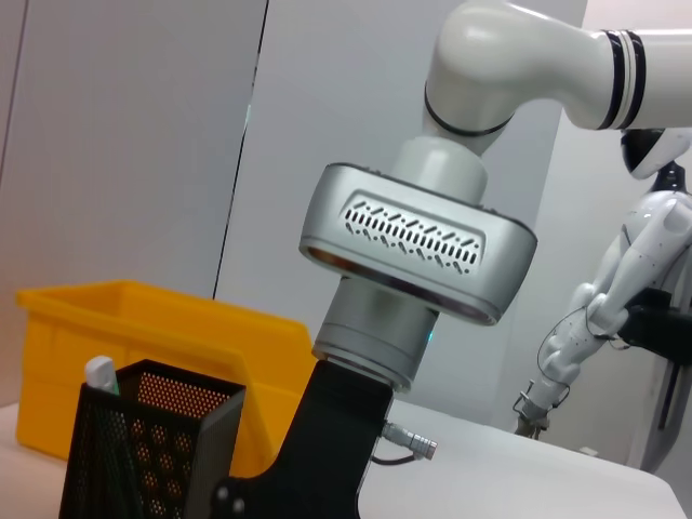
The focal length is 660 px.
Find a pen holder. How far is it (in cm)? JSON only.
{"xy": [146, 448], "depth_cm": 35.5}
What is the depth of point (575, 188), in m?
2.474
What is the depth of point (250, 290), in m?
0.910
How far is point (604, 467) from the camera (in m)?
0.737
